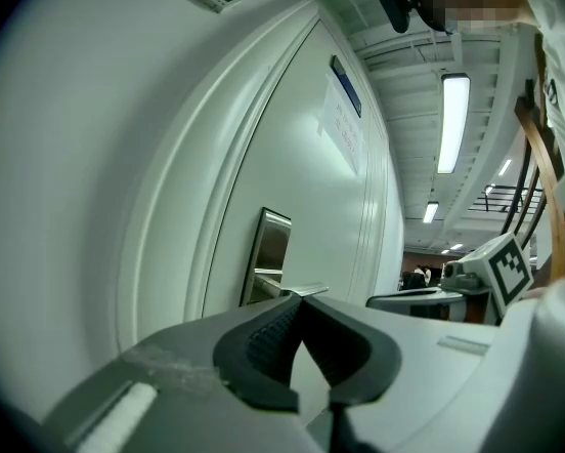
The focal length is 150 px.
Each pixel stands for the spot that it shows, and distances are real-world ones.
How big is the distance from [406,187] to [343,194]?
233.4cm

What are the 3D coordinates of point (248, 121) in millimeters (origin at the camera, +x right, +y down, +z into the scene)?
(-56, -162, 208)

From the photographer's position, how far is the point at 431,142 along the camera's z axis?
108.0 cm

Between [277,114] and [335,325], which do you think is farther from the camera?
[277,114]

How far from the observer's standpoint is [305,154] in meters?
0.321

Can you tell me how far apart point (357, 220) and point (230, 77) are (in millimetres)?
588

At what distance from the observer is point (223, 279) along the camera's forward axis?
21.7 centimetres

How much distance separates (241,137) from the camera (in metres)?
0.205

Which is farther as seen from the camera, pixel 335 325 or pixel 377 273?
pixel 377 273

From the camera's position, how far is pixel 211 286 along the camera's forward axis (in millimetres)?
204

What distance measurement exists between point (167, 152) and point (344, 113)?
58.1 cm

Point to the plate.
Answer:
(270, 250)

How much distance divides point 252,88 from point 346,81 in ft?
1.829

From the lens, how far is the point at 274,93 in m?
0.238

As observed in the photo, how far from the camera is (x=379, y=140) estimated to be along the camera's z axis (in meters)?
0.827

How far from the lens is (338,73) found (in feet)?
1.313

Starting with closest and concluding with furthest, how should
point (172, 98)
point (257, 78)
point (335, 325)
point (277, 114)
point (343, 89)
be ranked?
point (335, 325), point (172, 98), point (257, 78), point (277, 114), point (343, 89)

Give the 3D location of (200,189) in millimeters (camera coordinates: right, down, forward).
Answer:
(-99, -44, 171)
